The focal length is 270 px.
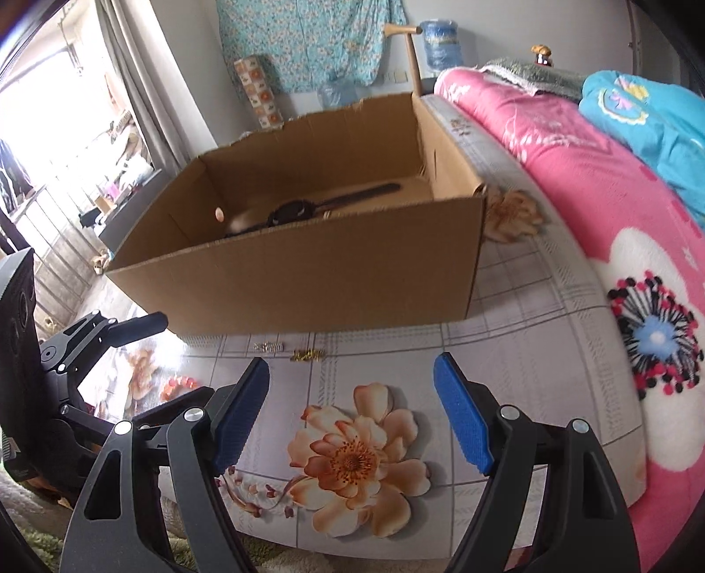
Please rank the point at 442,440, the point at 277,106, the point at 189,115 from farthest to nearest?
1. the point at 277,106
2. the point at 189,115
3. the point at 442,440

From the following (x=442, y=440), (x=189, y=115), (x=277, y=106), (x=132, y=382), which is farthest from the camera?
(x=277, y=106)

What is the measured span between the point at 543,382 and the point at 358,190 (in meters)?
0.295

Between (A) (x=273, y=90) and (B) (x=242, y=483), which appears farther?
(A) (x=273, y=90)

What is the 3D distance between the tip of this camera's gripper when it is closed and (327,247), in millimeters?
60

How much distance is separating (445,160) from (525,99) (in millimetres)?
494

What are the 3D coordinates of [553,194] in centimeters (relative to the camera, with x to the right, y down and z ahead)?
(23.8, -11.3, 23.4)

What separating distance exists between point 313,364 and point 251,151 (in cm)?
27.6

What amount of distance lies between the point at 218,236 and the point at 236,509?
1.111ft

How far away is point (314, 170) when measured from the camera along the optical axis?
1.070 ft

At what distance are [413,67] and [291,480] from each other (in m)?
1.097

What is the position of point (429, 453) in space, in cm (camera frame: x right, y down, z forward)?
(5.1, 10.3, 14.4)

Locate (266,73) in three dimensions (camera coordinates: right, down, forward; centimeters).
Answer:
(-63.6, -166.7, 150.7)

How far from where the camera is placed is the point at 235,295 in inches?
7.01

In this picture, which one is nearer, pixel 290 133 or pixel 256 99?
pixel 290 133

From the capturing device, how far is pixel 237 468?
0.535ft

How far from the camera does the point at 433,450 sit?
0.474 feet

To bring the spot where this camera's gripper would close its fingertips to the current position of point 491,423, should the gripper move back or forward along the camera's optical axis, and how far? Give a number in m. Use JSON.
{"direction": "back", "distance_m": 0.062}

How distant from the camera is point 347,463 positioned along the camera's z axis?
0.502 ft

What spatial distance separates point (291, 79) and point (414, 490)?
229.3 cm

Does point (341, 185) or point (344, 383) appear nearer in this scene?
point (344, 383)

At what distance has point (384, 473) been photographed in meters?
0.144

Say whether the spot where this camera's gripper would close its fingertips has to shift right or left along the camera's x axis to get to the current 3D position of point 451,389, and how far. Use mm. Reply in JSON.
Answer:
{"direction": "right", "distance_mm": 38}

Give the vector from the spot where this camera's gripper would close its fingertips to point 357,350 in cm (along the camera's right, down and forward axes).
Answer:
(0.5, 0.9, 7.3)

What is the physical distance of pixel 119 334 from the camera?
14.7 centimetres

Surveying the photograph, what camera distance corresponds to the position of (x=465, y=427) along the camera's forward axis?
0.252 ft

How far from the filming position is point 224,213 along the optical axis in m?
0.369
